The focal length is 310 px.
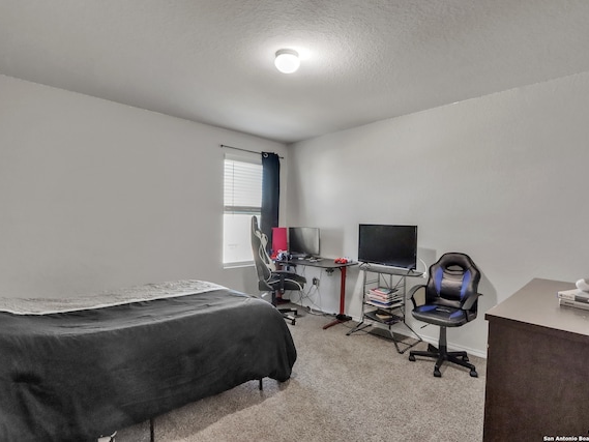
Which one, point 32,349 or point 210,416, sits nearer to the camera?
point 32,349

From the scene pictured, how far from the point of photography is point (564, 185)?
2.58 metres

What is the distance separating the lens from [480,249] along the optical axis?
120 inches

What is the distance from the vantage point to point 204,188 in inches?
162

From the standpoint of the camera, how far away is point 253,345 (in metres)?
2.29

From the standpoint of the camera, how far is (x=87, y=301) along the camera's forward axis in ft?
7.96

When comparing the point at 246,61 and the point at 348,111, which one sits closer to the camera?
the point at 246,61

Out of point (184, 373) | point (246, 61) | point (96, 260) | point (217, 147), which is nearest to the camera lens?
point (184, 373)

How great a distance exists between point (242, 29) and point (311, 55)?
55 centimetres

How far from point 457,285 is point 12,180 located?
4191mm

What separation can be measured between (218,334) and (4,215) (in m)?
2.30

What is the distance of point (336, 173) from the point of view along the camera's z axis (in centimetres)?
436

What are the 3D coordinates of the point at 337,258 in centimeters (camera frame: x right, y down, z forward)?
(60, 51, 431)

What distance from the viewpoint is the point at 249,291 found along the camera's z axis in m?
4.58

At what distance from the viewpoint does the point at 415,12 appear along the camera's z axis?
71.8 inches

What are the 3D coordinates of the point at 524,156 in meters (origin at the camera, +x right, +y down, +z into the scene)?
(2.07, -0.58, 2.78)

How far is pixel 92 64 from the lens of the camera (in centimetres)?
255

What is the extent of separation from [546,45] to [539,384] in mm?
2179

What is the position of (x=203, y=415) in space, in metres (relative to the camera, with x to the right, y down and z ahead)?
(-0.61, 1.30, 2.11)

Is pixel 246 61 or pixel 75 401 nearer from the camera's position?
pixel 75 401

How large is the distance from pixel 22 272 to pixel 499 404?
12.1 feet

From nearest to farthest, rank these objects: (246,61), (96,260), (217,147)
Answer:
1. (246,61)
2. (96,260)
3. (217,147)

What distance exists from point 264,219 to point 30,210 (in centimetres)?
267
